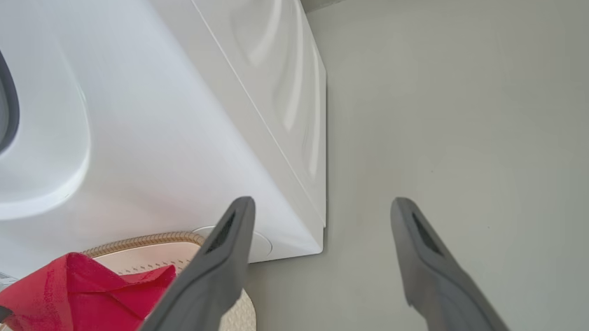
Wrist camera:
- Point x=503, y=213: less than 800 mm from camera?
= Yes
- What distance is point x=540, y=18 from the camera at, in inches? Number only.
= 22.1
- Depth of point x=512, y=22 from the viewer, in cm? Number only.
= 58.4
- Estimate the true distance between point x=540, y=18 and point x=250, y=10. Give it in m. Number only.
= 0.532
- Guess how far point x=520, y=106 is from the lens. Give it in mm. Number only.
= 477
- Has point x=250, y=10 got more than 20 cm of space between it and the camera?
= Yes
